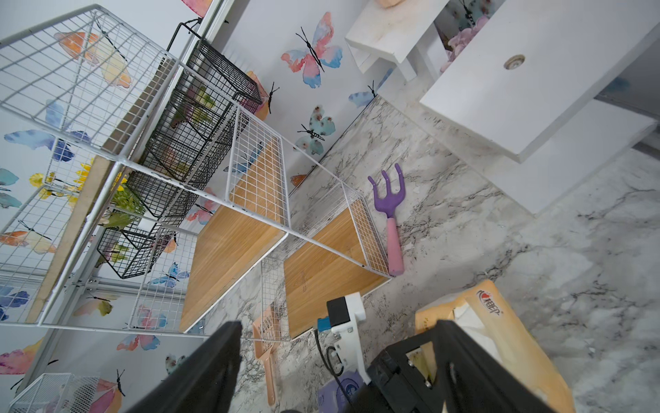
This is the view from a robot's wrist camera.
[request] How far is the shelf @ 242,229 to the light orange tissue box @ 500,322?
a) 91 millimetres
b) 331 millimetres
c) 215 millimetres
d) 140 millimetres
[reply] b) 331 millimetres
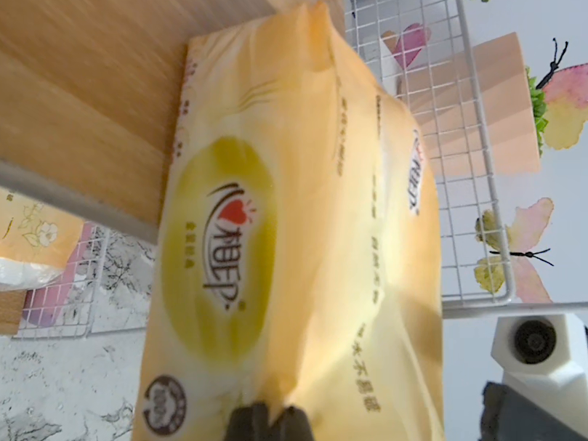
[request] How far is the spot at 279,353 to the orange pack @ 283,239 (millimetres)?
[reply] 20 millimetres
